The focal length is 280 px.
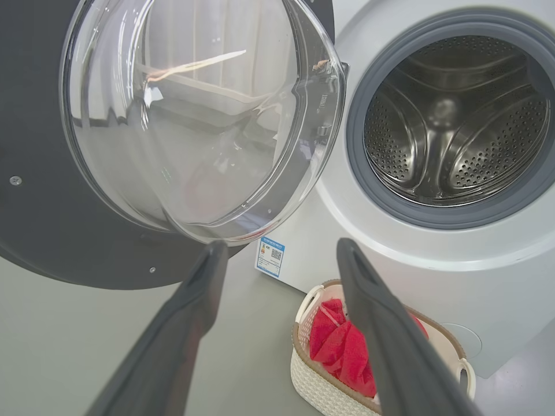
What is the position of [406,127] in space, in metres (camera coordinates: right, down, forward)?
(0.347, -0.216, 0.747)

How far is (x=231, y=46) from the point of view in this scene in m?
0.271

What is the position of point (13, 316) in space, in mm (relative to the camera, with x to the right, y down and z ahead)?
(-537, 222, 557)

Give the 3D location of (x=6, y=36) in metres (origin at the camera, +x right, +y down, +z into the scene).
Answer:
(-0.158, -0.100, 0.153)

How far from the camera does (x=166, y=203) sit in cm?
28.9

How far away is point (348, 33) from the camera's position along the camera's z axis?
44.0 cm

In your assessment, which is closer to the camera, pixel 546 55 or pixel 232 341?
pixel 546 55

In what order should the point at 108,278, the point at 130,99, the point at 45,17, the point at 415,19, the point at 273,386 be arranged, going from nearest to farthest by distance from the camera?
the point at 45,17
the point at 130,99
the point at 108,278
the point at 415,19
the point at 273,386

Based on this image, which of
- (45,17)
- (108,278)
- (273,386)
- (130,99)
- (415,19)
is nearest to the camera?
(45,17)

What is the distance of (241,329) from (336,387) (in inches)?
10.61

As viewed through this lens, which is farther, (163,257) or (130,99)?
(163,257)

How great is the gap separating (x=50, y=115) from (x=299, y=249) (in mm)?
539

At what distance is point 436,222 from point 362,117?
23.6 cm

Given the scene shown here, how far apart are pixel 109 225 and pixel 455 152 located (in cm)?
76.6

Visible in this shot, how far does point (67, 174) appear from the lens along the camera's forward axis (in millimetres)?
220

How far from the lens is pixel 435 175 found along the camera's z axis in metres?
0.752

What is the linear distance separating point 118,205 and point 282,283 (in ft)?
1.843

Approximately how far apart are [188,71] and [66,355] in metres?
0.567

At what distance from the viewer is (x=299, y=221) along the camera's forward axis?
62.5 centimetres

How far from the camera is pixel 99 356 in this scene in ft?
1.714

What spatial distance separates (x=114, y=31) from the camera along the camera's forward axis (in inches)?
7.77

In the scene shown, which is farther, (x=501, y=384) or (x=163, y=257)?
(x=501, y=384)

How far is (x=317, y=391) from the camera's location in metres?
0.447
